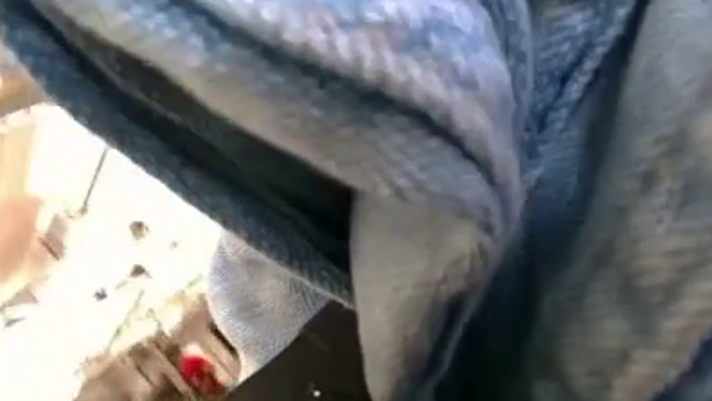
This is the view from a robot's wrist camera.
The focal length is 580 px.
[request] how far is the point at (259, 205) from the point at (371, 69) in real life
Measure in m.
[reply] About 0.029 meters apart.
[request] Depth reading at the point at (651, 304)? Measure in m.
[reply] Close to 0.065 meters.
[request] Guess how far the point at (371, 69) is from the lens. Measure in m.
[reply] I'd say 0.067 meters.
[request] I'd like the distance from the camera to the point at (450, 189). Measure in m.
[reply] 0.068 meters or so.
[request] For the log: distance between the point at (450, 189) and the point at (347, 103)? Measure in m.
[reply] Around 0.016 meters.
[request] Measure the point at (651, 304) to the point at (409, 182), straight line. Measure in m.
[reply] About 0.032 meters, straight-line.
